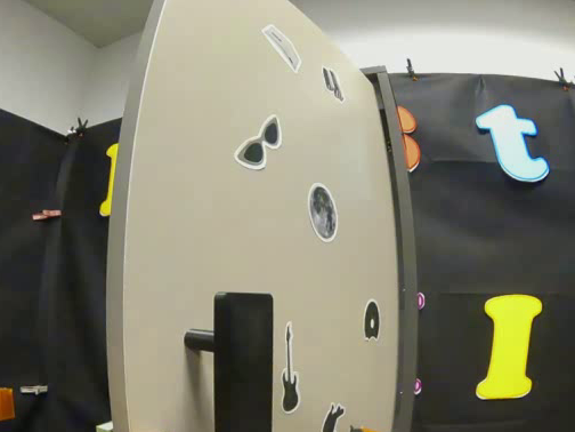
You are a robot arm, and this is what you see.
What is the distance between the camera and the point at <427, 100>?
40.3 in
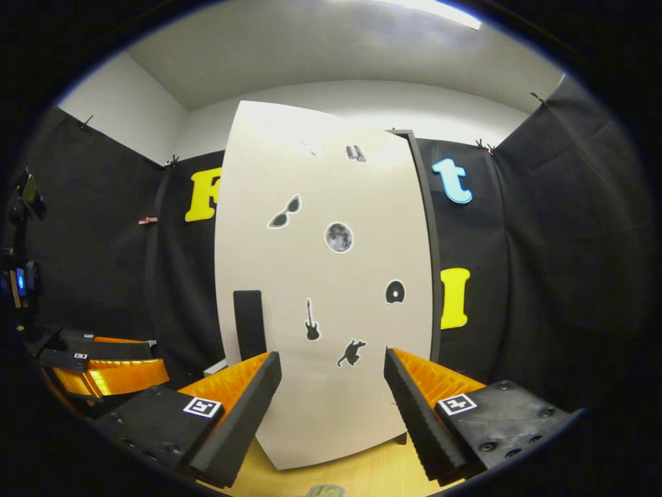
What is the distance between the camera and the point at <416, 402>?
2.9 in
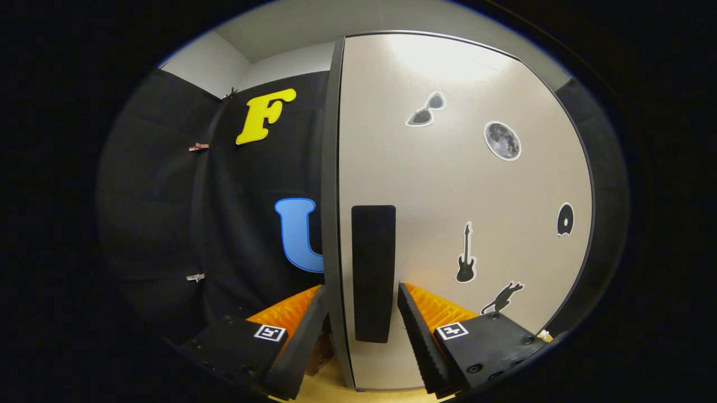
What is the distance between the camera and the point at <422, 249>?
5.7 in
